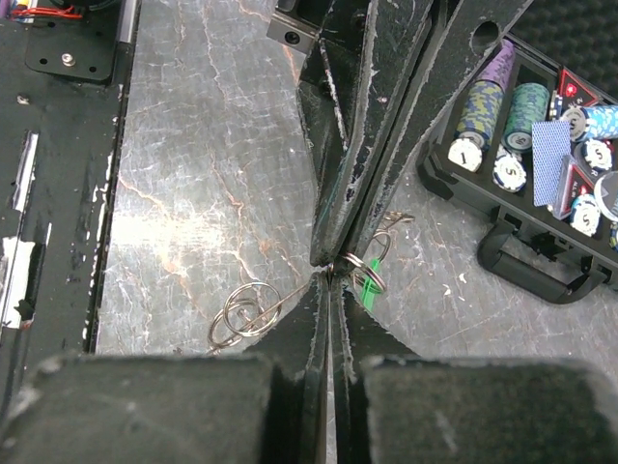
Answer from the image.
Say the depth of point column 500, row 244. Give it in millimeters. 422 mm
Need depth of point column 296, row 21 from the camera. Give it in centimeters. 16.1 cm
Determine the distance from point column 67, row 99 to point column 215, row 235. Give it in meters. 0.183 m
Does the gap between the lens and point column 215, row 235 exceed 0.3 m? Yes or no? yes
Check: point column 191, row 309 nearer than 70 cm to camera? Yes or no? yes
